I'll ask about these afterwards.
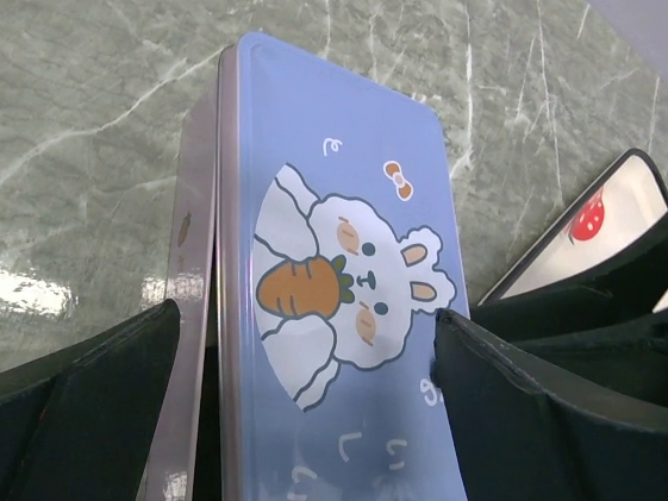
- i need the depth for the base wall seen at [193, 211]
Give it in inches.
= 7.0
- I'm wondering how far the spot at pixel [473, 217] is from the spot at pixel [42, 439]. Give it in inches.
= 11.2
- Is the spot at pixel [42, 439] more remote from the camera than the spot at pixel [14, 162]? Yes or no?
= No.
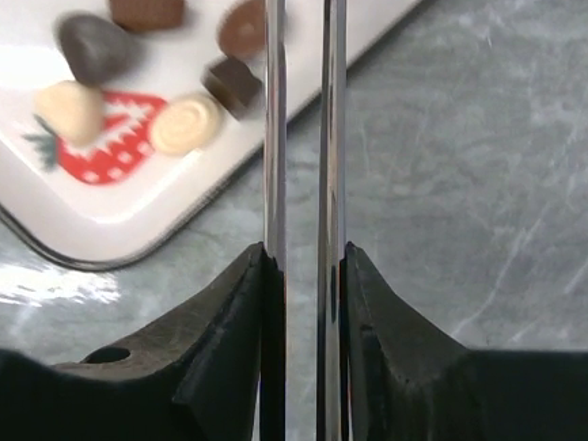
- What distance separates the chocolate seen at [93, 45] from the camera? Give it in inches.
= 9.5
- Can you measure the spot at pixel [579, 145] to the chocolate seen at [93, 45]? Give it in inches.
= 10.7
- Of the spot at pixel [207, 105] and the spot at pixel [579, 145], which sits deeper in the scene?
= spot at pixel [579, 145]
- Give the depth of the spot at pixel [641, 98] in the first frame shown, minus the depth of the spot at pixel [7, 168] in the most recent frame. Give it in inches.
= 10.1
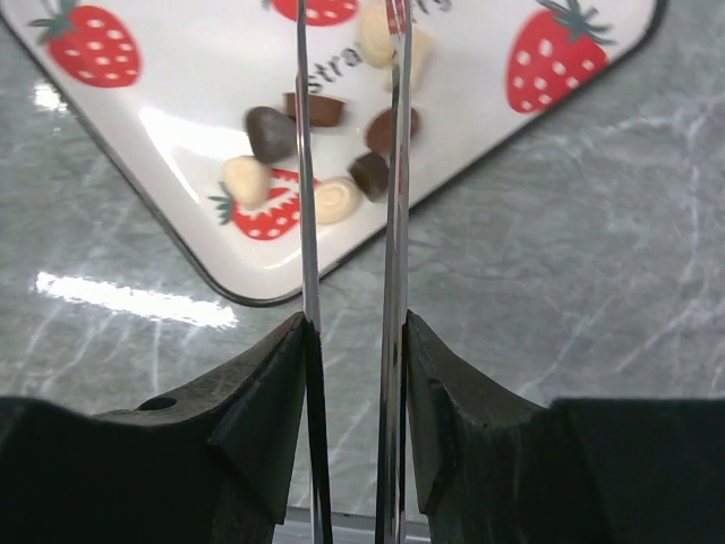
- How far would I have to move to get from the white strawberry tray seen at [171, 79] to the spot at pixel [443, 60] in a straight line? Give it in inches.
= 6.8
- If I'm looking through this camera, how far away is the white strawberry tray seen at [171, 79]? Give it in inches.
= 10.8
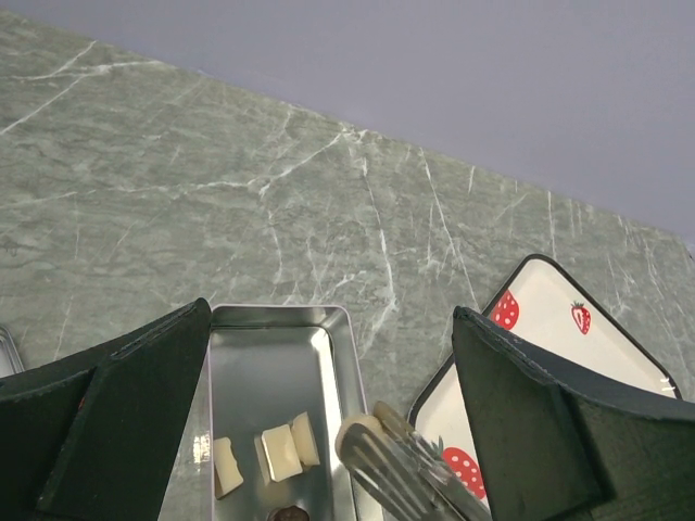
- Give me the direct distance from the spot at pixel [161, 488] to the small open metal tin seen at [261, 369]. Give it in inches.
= 9.6
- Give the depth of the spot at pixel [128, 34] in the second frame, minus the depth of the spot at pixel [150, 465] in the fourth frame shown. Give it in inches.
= 5.7
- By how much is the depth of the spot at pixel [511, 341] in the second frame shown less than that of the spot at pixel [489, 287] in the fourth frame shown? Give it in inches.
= 7.7
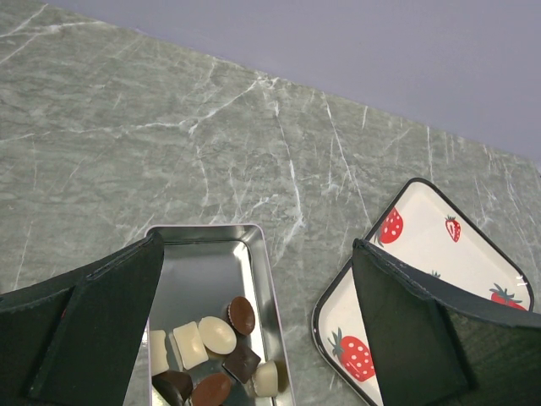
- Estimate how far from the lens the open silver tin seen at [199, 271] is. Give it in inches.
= 13.4
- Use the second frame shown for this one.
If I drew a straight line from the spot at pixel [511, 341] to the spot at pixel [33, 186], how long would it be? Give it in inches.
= 11.0
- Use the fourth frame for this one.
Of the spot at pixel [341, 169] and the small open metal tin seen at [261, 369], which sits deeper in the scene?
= spot at pixel [341, 169]
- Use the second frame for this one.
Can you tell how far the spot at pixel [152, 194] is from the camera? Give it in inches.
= 10.8
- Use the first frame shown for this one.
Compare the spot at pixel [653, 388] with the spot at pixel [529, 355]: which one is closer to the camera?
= spot at pixel [529, 355]
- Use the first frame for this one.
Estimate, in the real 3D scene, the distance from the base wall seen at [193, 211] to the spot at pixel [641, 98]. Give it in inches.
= 21.3
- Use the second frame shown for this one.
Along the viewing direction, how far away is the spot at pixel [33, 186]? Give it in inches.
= 10.5
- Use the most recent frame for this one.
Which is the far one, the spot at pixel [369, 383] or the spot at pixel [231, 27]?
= spot at pixel [231, 27]
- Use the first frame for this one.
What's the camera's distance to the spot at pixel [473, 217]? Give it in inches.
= 12.5
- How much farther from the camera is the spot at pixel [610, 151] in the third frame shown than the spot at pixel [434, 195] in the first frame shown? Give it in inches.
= 3.6
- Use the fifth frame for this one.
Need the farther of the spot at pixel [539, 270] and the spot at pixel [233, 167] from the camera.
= spot at pixel [539, 270]
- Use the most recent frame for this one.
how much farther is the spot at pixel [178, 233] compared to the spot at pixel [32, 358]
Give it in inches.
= 10.0
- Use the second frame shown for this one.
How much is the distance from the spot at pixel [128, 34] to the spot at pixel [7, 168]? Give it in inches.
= 3.4
